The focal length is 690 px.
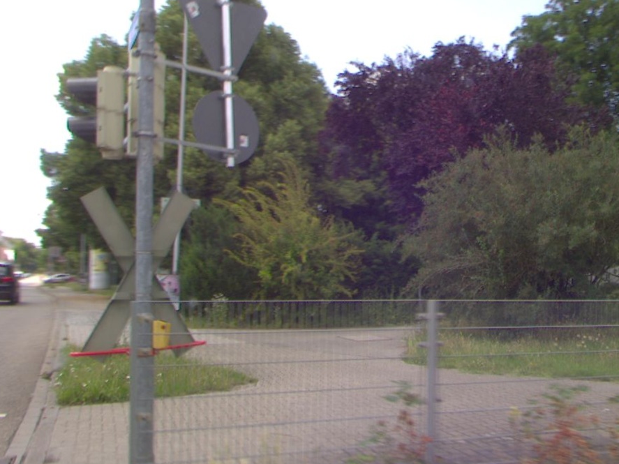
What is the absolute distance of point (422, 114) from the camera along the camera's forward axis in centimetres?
1992

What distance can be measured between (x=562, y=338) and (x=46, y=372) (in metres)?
8.58

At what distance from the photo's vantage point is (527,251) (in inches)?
507

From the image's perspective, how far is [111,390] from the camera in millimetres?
8724

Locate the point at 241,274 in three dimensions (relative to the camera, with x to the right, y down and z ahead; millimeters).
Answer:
(-1661, 1035, 17613)

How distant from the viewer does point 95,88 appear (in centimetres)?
504

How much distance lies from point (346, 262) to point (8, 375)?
422 inches

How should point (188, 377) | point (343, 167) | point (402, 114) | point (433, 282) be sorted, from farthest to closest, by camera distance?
point (343, 167) → point (402, 114) → point (433, 282) → point (188, 377)

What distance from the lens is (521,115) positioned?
1939 cm

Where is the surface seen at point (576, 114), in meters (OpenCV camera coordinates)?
(8.64, -3.68, 21.43)

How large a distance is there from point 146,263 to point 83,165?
29.5 meters

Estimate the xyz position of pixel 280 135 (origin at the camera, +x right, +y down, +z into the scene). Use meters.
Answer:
(-1.26, -4.28, 32.17)

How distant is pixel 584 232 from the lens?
11.4 metres

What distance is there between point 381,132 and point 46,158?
1766cm

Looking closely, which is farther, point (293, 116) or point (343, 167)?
point (293, 116)

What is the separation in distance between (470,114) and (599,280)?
844 centimetres

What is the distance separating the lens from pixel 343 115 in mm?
24911

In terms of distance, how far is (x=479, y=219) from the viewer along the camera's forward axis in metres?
12.3

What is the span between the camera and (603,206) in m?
11.7

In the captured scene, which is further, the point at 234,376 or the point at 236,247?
the point at 236,247

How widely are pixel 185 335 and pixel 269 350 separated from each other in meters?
7.24

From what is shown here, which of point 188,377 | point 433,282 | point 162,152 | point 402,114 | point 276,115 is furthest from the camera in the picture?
point 276,115

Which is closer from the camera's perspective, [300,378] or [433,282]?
[300,378]
